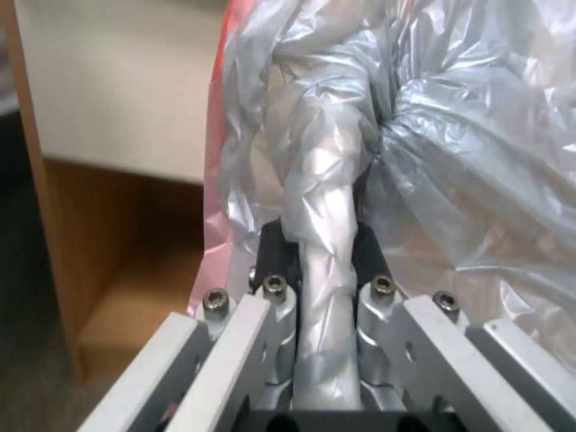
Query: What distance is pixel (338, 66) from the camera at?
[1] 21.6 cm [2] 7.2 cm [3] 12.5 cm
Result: 3
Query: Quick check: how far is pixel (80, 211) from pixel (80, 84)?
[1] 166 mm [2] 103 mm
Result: 1
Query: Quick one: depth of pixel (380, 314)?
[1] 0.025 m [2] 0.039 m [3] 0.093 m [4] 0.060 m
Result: 3
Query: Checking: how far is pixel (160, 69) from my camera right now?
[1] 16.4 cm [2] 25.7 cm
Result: 2
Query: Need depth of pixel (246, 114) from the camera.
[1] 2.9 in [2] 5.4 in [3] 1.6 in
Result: 2
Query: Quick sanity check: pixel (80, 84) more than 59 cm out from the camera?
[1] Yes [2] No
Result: 2
